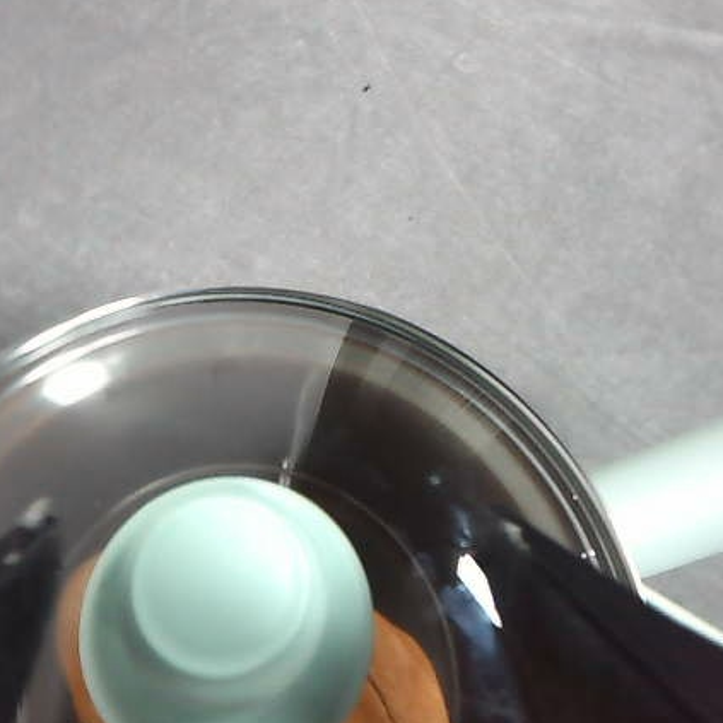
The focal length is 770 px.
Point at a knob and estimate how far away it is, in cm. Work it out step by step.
Pixel: (223, 612)
Opposite edges: (79, 617), (373, 617)
Apparent size = 373 − 79 = 294 px
True size ≈ 4.5 cm
Distance from the camera = focal length × true size ÷ apparent size = 770 × 4.5 ÷ 294 = 11.8 cm
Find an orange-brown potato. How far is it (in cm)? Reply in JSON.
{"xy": [400, 701], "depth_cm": 14.7}
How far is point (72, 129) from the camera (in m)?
0.405
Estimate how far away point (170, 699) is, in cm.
10.9
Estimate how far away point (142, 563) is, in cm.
11.1
